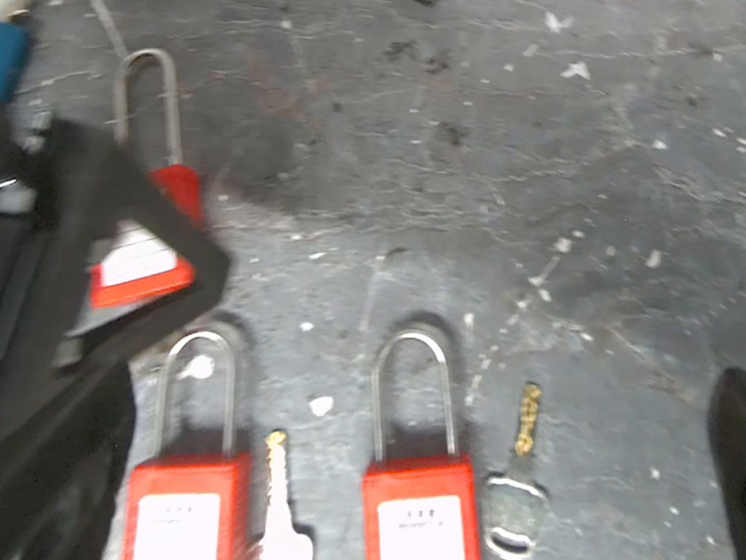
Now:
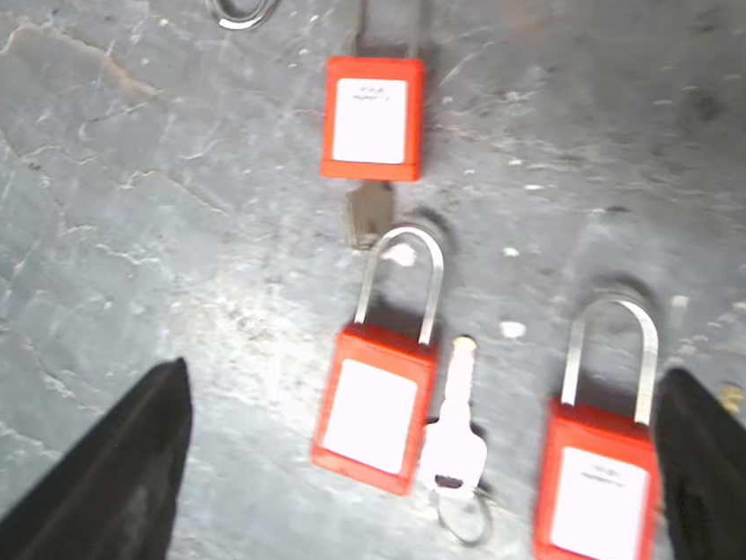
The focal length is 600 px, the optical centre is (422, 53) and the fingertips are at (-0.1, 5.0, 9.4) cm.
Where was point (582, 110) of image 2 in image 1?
[347, 170]
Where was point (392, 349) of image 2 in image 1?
[190, 467]
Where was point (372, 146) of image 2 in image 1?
[145, 267]
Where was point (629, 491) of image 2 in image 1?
[450, 525]
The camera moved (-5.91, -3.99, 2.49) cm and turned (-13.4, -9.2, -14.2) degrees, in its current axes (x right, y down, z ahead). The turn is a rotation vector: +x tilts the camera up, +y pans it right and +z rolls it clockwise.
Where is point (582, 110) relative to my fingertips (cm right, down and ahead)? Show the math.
In image 1: (347, 170)
Lens distortion: small
Corrected for the turn = (347, 170) rotated by (13.4, 9.2, 14.2) degrees = (435, 19)
Parallax in x = 435 - 582 = -147 px
Pixels from centre = 435 - 422 = 13 px
Depth = (focal length * move right - pixels from centre * move ahead) / parallax = (600 * (-5.91) - 13 * 2.49) / (-147) = (-3546 - 32.37) / (-147) = -3578.37 / (-147) = 24.3 cm
Right of the camera = (x - centre x) * depth / focal length = (582 - 422) * 24.3 / 600 = 6.5 cm
Down from the camera = (y - centre y) * depth / focal length = (110 - 53) * 24.3 / 600 = 2.3 cm
From the fingertips = (right, down, depth) - fingertips = (6.5, 2.3, 24.3) - (-0.1, 5.0, 9.4) = (6.6, -2.7, 14.9) cm
Would the fingertips close on that exact spot? no
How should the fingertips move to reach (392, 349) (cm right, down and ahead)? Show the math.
In image 1: (190, 467)
Lens distortion: small
Corrected for the turn = (190, 467) rotated by (13.4, 9.2, 14.2) degrees = (250, 226)
Parallax in x = 250 - 392 = -142 px
Pixels from centre = 250 - 422 = -172 px
Depth = (focal length * move right - pixels from centre * move ahead) / parallax = (600 * (-5.91) - (-172) * 2.49) / (-142) = (-3546 - (-428.28)) / (-142) = -3117.72 / (-142) = 22.0 cm
Right of the camera: about -1.1 cm
Down from the camera: about 10.2 cm
From the fingertips = (right, down, depth) - fingertips = (-1.1, 10.2, 22.0) - (-0.1, 5.0, 9.4) = (-1.0, 5.2, 12.6) cm
Would the fingertips close on that exact spot? no
